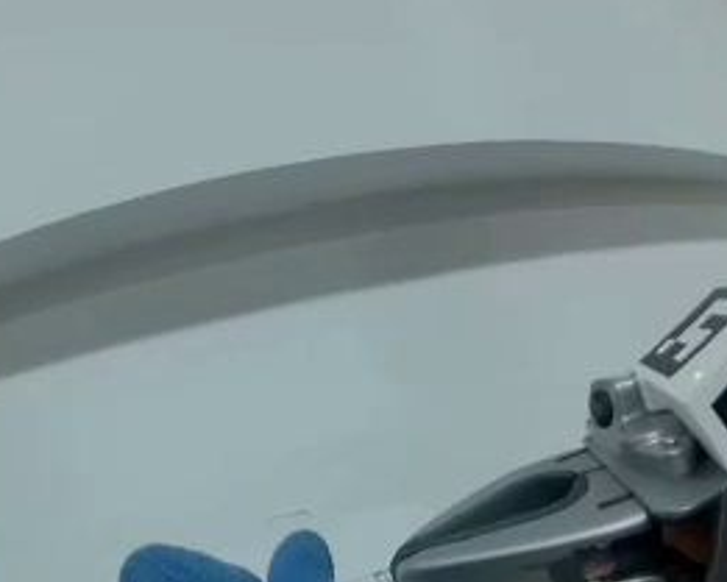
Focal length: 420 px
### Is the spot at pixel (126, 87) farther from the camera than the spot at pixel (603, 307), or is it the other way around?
the spot at pixel (603, 307)

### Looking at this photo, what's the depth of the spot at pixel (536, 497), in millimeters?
roughly 184 mm

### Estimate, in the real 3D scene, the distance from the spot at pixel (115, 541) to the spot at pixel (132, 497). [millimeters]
roughly 87 mm

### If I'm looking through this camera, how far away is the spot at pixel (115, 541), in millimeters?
roughly 521 mm

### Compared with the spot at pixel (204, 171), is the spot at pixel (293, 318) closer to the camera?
no

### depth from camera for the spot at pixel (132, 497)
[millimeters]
roughly 551 mm

